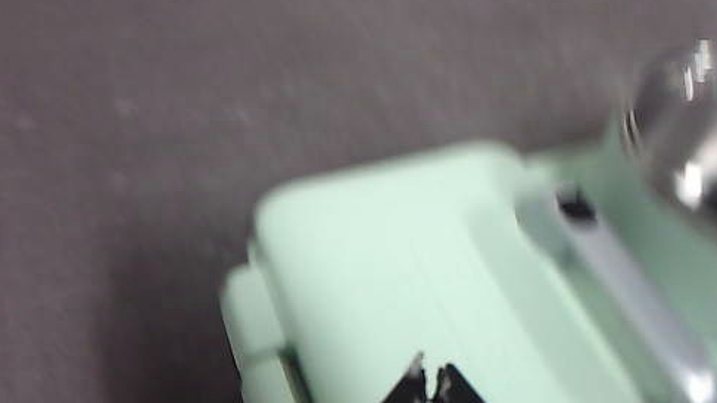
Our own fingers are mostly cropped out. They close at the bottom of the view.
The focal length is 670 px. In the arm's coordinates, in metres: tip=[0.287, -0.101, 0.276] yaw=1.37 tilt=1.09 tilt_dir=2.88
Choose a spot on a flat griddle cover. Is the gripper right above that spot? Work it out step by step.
Flat griddle cover: at (393, 272)
Spot straight below the gripper: below the picture
Gap right in the picture ≈ -0.003 m
Gap up in the picture ≈ 0.145 m
Picture right, in the arm's axes = (cos(yaw), sin(yaw)) = (cos(1.37), sin(1.37)) = (0.199, 0.980)
Picture up, in the arm's axes = (-sin(yaw), cos(yaw)) = (-0.980, 0.199)
Move = gap right * picture right + gap up * picture up = -0.003 * (0.199, 0.980) + 0.145 * (-0.980, 0.199) = (-0.143, 0.026) m
Target = tip + move = (0.287, -0.101) + (-0.143, 0.026) = (0.144, -0.075) m
Distance to move = sqrt((-0.143)^2 + 0.026^2) = 0.145 m
Lined up (within 0.02 m)? 0.145 >= 0.02, so no
